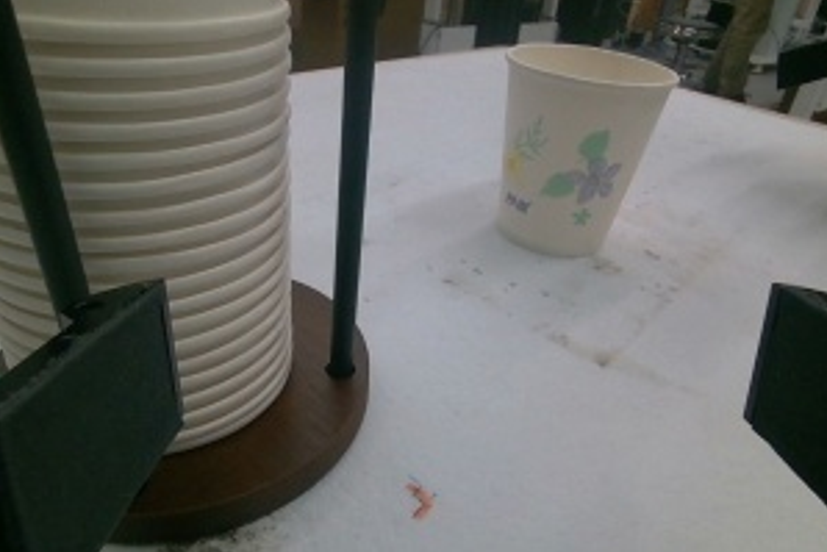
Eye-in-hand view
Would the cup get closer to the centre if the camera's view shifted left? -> No.
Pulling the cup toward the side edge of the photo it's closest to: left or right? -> Right.
